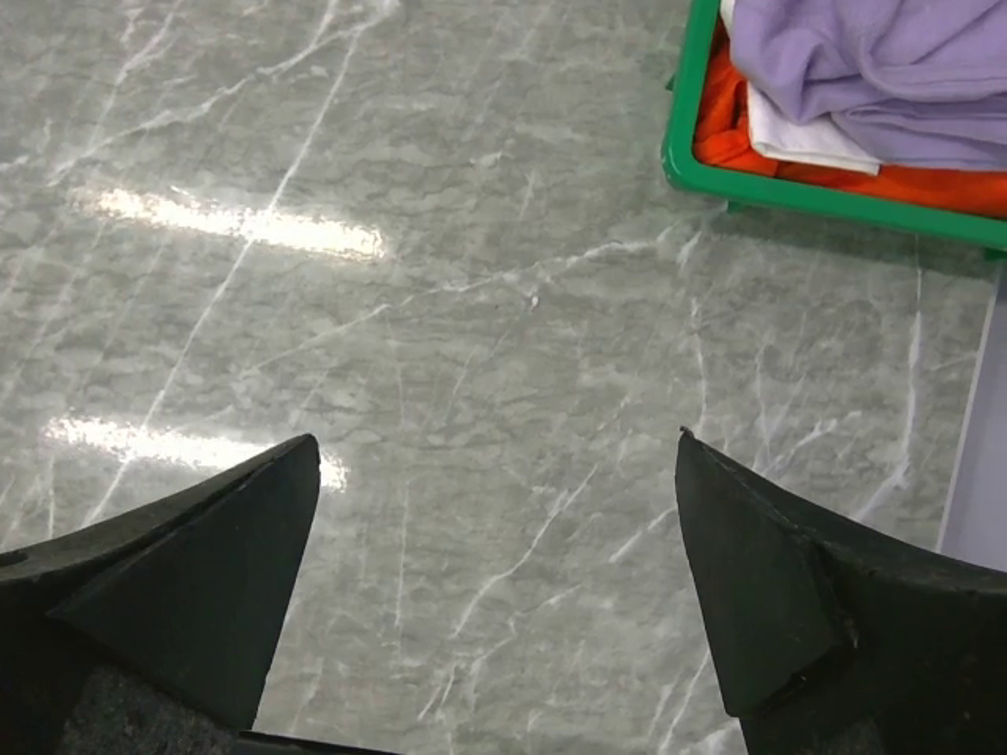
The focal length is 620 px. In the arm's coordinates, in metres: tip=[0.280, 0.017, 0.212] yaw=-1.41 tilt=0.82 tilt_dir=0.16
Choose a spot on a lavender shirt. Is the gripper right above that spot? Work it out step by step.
Lavender shirt: pixel (881, 71)
Spot straight below the gripper: (510, 386)
Offset right in the image ≈ 0.158 m
Offset up in the image ≈ 0.139 m
Image right, in the arm's axes = (cos(yaw), sin(yaw)) = (cos(-1.41), sin(-1.41)) = (0.160, -0.987)
Image up, in the arm's axes = (-sin(yaw), cos(yaw)) = (0.987, 0.160)
Move = offset right * image right + offset up * image up = 0.158 * (0.160, -0.987) + 0.139 * (0.987, 0.160) = (0.162, -0.134) m
Target = tip + move = (0.280, 0.017) + (0.162, -0.134) = (0.442, -0.117) m
Length of the move = sqrt(0.162^2 + (-0.134)^2) = 0.210 m
Lined up (within 0.02 m)? 0.210 >= 0.02, so no
